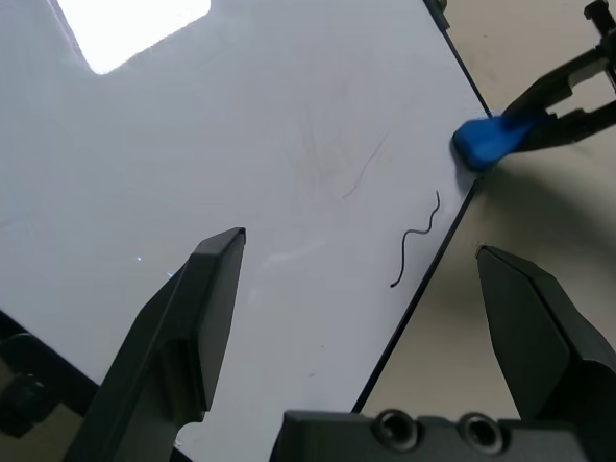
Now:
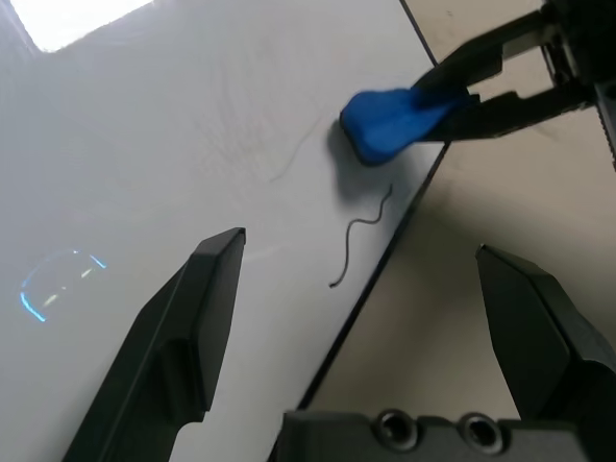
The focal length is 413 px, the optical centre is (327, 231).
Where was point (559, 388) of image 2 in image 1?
on the gripper
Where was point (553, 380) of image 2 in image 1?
on the gripper
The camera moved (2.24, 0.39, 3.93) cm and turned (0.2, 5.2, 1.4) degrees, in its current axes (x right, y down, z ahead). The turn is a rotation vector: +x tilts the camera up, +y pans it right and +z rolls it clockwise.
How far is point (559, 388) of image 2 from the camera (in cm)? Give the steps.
Match in image 1: it moves with the camera, so can't triangulate
Estimated depth: about 8.3 cm
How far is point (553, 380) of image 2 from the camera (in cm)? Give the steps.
Match in image 1: it moves with the camera, so can't triangulate
Estimated depth: about 8.4 cm
